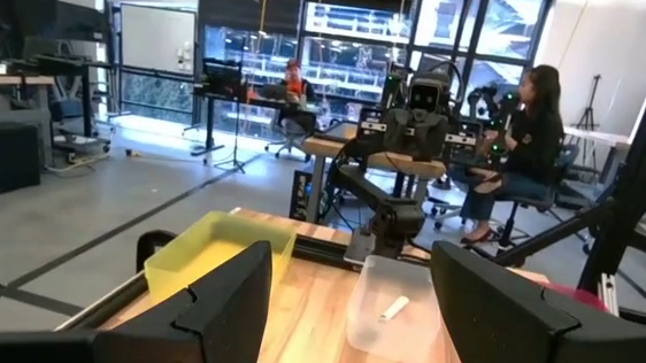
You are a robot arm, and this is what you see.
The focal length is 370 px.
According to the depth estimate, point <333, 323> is 2 feet from the camera.
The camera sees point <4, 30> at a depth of 11 feet.
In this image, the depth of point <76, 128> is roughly 14 feet.
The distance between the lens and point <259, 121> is 16 feet.
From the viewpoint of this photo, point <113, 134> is 15 feet away.
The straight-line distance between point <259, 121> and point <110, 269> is 10 feet.
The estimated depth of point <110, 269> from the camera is 7 feet.
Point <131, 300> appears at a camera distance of 2 feet.
